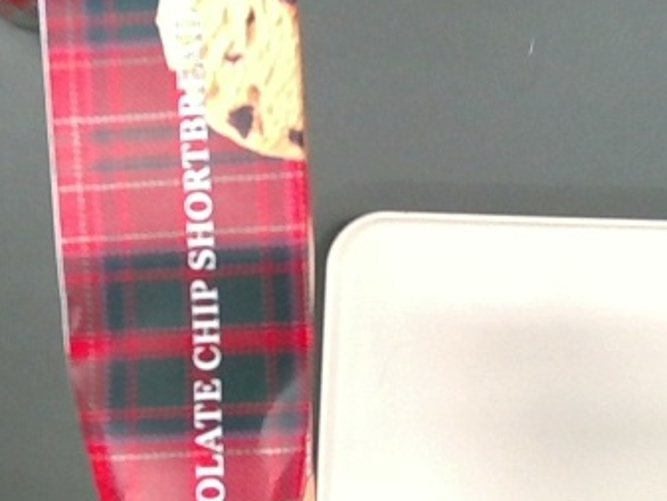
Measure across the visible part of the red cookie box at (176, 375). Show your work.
Physical size ≈ 3.7 cm
Opposite edges: (72, 383), (311, 365)
Size in pixels = √((311 - 72)² + (383 - 365)²) = 240 px
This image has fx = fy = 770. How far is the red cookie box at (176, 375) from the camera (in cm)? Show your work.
Distance from the camera = focal length × physical size / size in pixels = 770 × 3.7 / 240 = 11.9 cm
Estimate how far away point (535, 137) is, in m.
0.467
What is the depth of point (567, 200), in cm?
47.7
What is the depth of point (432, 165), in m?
0.468
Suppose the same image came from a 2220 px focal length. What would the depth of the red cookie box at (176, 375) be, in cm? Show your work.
Distance from the camera = focal length × physical size / size in pixels = 2220 × 3.7 / 240 = 34.2 cm
